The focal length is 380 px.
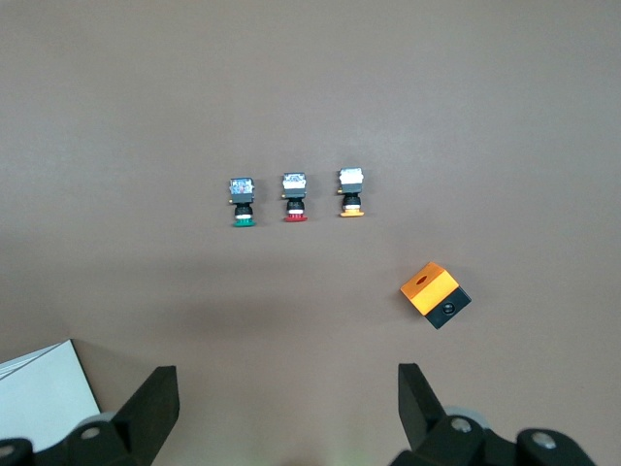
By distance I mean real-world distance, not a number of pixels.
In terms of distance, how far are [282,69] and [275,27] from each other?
0.217 feet

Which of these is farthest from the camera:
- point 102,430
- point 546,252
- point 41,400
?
point 546,252

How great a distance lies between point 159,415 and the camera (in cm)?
13.3

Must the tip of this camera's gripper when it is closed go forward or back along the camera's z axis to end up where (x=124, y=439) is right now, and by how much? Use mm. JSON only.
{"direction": "back", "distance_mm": 51}

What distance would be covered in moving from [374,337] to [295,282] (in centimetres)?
16.9

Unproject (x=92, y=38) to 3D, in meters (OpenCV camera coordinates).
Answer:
(-0.359, -0.320, 0.606)

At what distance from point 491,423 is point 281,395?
0.382 metres

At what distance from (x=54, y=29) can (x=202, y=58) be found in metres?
0.244

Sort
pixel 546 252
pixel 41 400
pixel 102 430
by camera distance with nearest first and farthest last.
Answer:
pixel 102 430 < pixel 41 400 < pixel 546 252

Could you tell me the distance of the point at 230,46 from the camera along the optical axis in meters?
0.604

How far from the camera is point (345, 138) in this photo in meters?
0.619

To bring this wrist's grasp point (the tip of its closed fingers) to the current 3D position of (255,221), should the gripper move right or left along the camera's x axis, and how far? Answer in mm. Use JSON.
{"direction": "left", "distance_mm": 86}

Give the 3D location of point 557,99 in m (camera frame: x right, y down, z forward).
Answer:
(0.399, -0.220, 0.606)

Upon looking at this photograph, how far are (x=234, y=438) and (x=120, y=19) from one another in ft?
2.442

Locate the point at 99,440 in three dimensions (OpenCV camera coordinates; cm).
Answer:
(-5.8, 5.6, 10.1)

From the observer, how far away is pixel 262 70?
60.8 centimetres

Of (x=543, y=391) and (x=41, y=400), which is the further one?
(x=543, y=391)

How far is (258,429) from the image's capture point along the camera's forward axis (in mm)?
680

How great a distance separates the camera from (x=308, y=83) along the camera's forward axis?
61.0 cm

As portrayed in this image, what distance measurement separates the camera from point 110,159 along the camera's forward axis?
24.71 inches

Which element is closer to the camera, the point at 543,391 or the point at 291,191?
the point at 291,191

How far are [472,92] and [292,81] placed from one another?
0.293m

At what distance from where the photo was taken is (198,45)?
60.5 cm

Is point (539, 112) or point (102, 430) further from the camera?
point (539, 112)

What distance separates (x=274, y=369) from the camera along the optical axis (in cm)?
66.6

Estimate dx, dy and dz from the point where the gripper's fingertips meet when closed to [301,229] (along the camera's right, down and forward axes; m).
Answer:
(-0.009, -0.068, 0.473)

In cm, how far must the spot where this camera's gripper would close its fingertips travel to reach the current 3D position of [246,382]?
55.6
